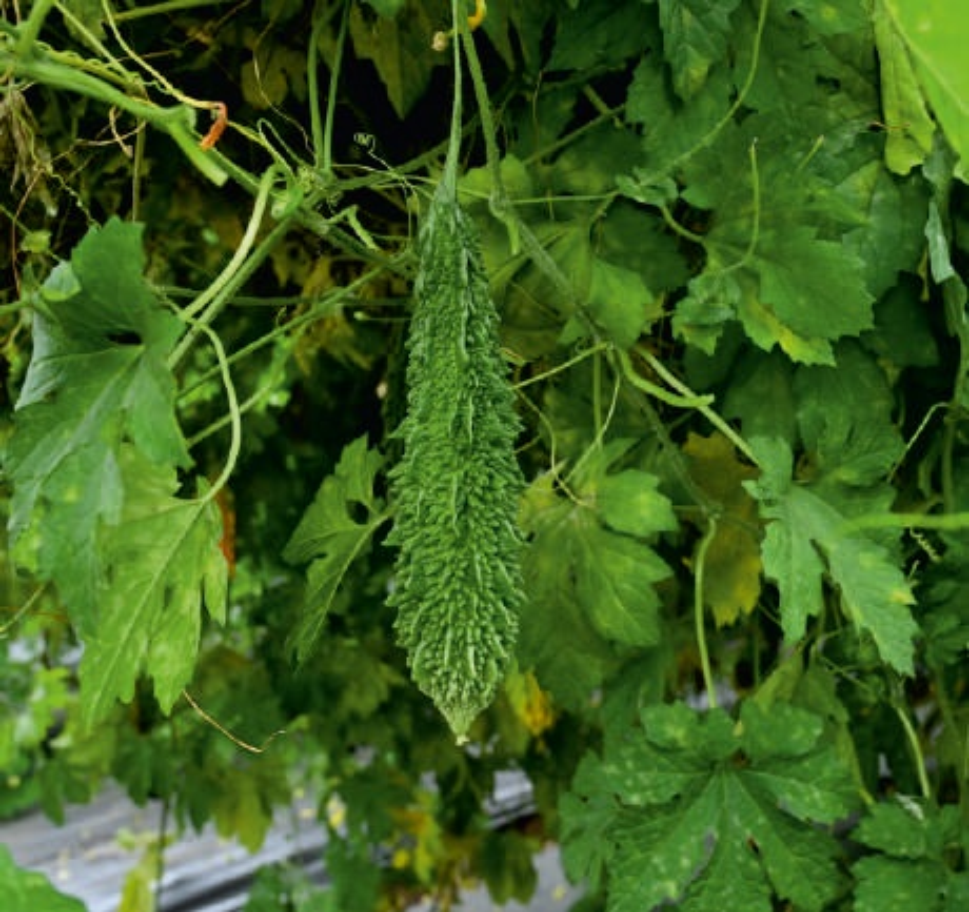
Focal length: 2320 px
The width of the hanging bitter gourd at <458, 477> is 4.8 centimeters.
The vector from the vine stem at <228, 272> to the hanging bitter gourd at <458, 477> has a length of 14.7 centimeters.
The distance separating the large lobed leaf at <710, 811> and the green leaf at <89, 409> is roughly 35.8 centimeters.
